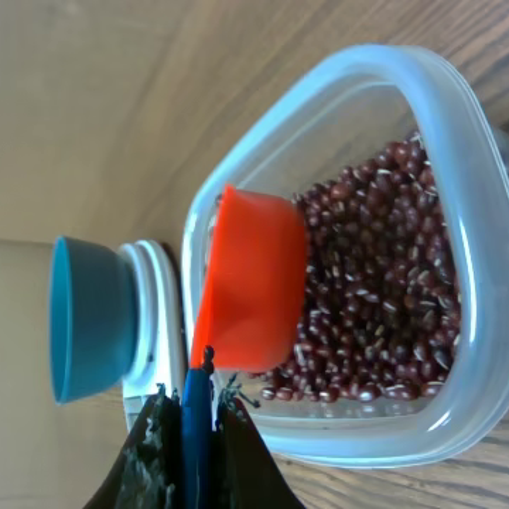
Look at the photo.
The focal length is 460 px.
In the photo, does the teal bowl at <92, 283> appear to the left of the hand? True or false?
true
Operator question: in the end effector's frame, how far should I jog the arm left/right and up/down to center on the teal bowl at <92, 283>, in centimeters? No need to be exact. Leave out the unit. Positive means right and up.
-11, -12
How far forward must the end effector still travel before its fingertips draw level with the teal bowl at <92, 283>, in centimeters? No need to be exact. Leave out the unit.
28
